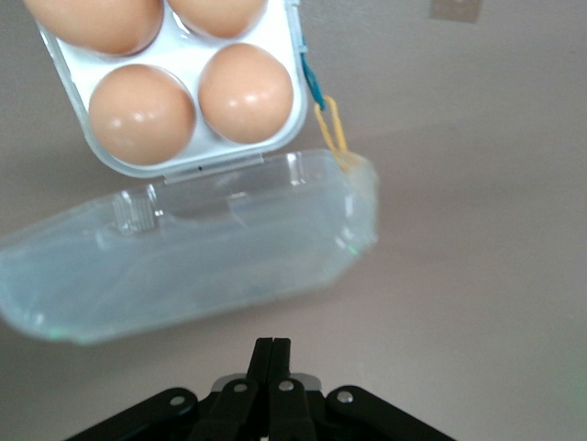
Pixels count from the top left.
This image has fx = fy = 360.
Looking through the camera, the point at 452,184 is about 23.9 cm away.
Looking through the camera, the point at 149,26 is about 14.0 cm away.
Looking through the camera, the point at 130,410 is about 10.6 cm away.
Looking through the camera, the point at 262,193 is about 21.8 cm away.
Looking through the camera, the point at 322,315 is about 26.3 cm away.
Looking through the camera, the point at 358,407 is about 10.4 cm away.
